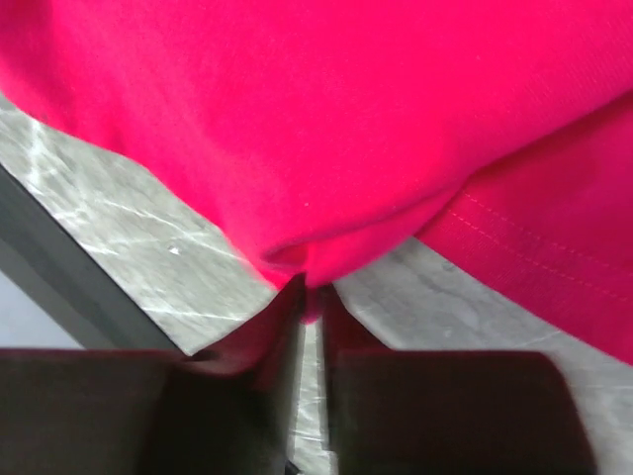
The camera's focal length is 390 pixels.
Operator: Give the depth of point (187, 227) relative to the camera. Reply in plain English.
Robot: The distance from the camera to point (187, 227) comes out to 18 centimeters.
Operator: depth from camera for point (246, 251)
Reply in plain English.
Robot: The scene depth at point (246, 251) is 14 centimeters.
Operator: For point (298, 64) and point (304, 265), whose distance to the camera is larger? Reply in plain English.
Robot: Between point (304, 265) and point (298, 64), the one that lies farther from the camera is point (304, 265).
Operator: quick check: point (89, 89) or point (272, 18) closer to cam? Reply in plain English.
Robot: In this photo, of point (89, 89) and point (272, 18), the one closer to the camera is point (272, 18).
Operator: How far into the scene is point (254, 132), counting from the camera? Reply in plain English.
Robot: Measured from the camera, point (254, 132) is 11 centimeters away.
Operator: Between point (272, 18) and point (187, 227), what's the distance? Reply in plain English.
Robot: The distance from point (272, 18) to point (187, 227) is 11 centimeters.
